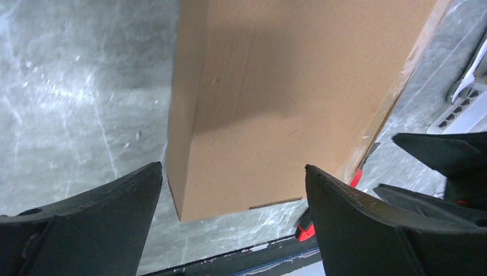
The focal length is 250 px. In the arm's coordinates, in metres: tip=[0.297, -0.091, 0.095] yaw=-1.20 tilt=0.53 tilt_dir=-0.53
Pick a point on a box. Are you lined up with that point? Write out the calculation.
Box: at (287, 98)
Where the gripper would land: (219, 148)
Gap right in the image: about 0.049 m
Gap up in the image: about 0.029 m
Image right, in the arm's axes = (cos(yaw), sin(yaw)) = (cos(-1.20), sin(-1.20)) = (0.362, -0.932)
Image up, in the arm's axes = (-sin(yaw), cos(yaw)) = (0.932, 0.362)
Move = gap right * image right + gap up * image up = 0.049 * (0.362, -0.932) + 0.029 * (0.932, 0.362) = (0.045, -0.035) m
Goal = tip + move = (0.297, -0.091) + (0.045, -0.035) = (0.342, -0.126) m
Distance to move = sqrt(0.045^2 + (-0.035)^2) = 0.057 m
Lined up (within 0.02 m)? 0.057 >= 0.02, so no
